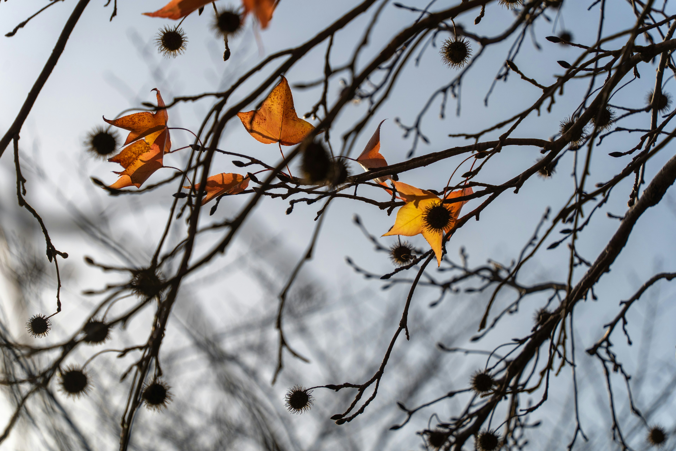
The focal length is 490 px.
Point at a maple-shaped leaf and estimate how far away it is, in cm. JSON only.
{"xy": [142, 145], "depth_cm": 51.7}
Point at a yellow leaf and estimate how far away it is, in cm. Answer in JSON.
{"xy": [426, 215], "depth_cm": 51.8}
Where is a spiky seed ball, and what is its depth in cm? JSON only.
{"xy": [316, 162], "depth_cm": 31.6}
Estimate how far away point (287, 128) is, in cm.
50.1
